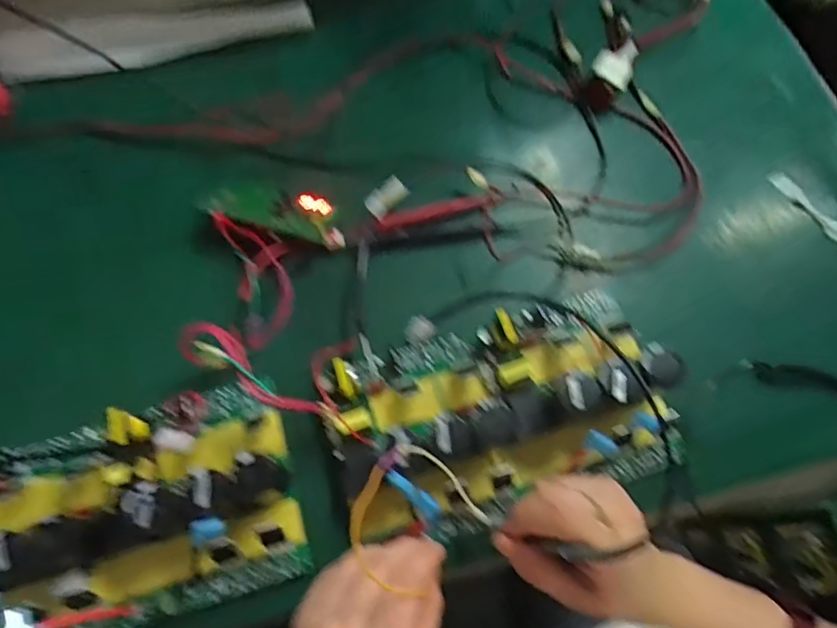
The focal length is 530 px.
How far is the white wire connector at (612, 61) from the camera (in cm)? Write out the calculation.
Endpoints: (630, 38), (608, 83)
Real span ≈ 4.8 cm
Span in pixels = √((630 − 608)² + (83 − 38)²) = 50 px
Depth = focal length × real span / span in pixels = 530 × 4.8 / 50 = 50.9 cm
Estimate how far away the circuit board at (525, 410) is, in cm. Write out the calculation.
Endpoints: (323, 426), (686, 368)
Real span ≈ 25.6 cm
Span in pixels = √((686 − 323)² + (426 − 368)²) = 368 px
Depth = focal length × real span / span in pixels = 530 × 25.6 / 368 = 36.9 cm
